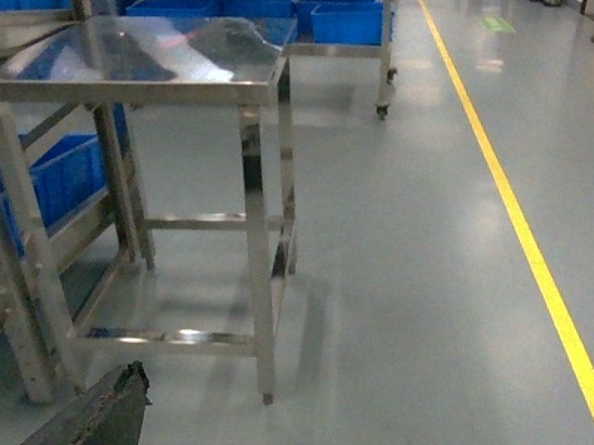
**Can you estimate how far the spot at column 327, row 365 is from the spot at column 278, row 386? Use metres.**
Approximately 0.14 meters

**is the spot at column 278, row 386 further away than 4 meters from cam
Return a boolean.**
False

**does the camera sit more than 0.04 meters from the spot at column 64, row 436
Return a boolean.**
True

